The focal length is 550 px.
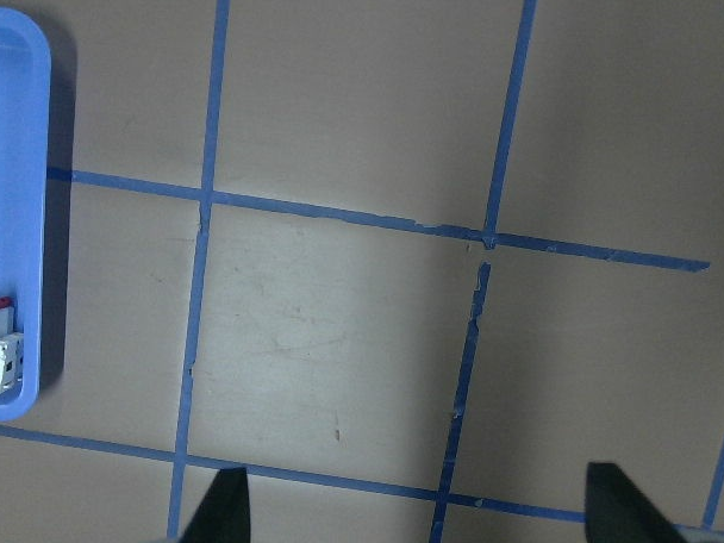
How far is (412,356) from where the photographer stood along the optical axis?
48.1cm

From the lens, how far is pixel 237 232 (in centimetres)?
47.0

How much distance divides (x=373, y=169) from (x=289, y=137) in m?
0.07

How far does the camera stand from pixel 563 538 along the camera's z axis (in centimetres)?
50.1

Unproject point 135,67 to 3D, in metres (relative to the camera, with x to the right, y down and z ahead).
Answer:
(-0.184, -0.166, 0.453)

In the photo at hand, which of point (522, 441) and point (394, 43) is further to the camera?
point (522, 441)

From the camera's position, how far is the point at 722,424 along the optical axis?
478 mm

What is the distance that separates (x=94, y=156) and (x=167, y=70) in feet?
0.31

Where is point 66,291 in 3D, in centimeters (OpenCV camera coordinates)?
(-25.7, 1.7, 48.3)

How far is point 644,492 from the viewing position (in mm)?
491

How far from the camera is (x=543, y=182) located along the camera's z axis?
0.45 metres

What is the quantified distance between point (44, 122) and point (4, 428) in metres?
0.28

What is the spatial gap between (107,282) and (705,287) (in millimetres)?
510

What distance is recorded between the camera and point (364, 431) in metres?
0.49

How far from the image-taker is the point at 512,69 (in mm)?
442

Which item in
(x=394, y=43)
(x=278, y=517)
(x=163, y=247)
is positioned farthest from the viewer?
(x=278, y=517)

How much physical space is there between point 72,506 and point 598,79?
0.60m

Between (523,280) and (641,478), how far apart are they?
0.21m

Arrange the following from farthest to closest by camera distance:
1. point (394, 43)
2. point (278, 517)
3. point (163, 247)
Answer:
point (278, 517) → point (163, 247) → point (394, 43)

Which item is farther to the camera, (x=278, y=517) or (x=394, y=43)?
(x=278, y=517)

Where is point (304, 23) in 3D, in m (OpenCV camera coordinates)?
(-0.046, -0.198, 0.443)

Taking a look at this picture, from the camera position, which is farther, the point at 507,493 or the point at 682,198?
the point at 507,493

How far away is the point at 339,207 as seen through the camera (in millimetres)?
464
